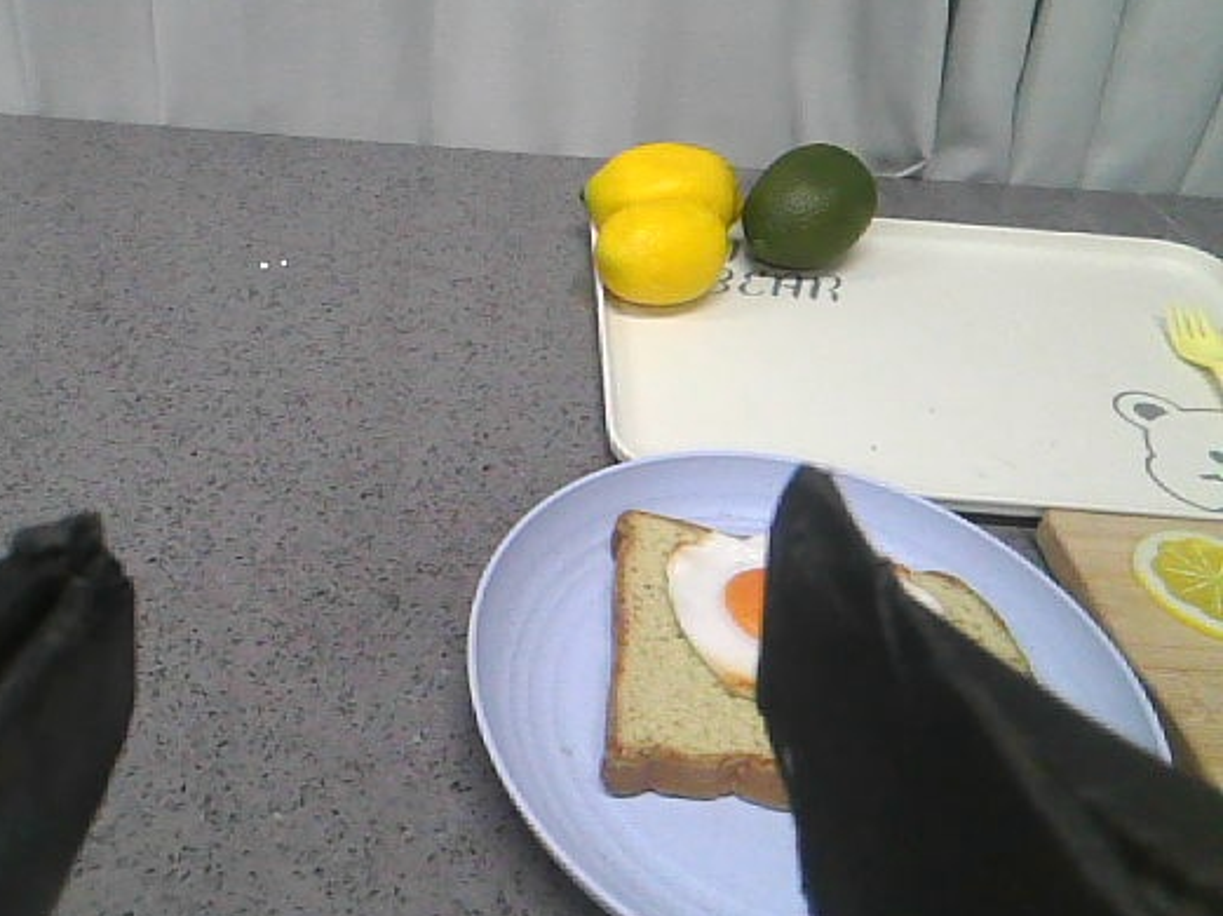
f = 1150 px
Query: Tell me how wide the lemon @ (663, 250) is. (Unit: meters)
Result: 0.071 meters
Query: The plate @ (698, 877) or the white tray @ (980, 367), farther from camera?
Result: The white tray
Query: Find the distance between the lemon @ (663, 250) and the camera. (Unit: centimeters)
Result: 59.4 centimeters
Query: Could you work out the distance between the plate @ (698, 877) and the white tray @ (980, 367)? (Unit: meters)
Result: 0.345 meters
